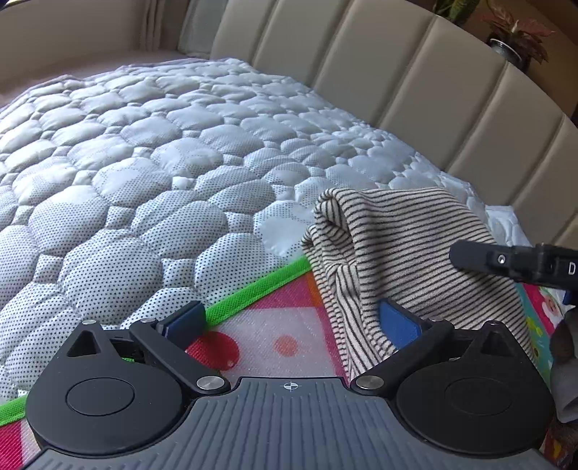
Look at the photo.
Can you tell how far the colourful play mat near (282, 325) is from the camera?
Around 161 millimeters.
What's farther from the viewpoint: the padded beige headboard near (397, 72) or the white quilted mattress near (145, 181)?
The padded beige headboard.
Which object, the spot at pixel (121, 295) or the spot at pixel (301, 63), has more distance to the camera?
The spot at pixel (301, 63).
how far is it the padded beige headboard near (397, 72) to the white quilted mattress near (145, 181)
Around 540 millimeters.
